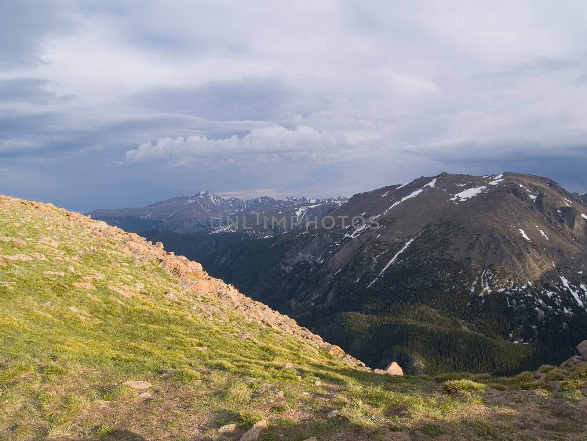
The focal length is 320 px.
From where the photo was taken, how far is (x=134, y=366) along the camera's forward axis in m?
19.1

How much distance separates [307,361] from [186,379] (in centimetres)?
1334

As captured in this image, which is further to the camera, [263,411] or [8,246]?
[8,246]

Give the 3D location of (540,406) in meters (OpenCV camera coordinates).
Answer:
(13.17, 9.92, 16.98)

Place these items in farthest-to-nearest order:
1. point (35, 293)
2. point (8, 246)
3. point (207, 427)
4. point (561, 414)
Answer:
point (8, 246) > point (35, 293) > point (561, 414) > point (207, 427)

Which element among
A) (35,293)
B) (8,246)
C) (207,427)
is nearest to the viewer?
(207,427)

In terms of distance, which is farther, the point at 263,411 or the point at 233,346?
the point at 233,346

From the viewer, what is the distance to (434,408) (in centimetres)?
1638

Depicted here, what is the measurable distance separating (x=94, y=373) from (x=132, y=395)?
11.8ft

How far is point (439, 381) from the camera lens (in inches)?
942

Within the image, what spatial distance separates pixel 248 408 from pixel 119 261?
110 ft

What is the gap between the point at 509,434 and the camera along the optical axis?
46.1 ft

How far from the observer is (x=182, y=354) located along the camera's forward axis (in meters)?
22.8

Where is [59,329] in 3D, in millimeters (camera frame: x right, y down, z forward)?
(-16919, 7869, 23016)

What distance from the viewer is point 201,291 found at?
42656 mm

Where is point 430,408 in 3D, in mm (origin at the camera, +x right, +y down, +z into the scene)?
(6849, 9373, 15859)

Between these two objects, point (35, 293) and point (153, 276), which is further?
point (153, 276)

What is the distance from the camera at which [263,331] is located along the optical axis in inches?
1457

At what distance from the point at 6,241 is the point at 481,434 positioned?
45.9 metres

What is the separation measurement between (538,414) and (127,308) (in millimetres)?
31600

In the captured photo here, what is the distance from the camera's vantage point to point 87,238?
44344mm

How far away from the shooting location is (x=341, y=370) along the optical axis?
29969 mm

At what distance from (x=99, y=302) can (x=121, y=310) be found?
2192mm
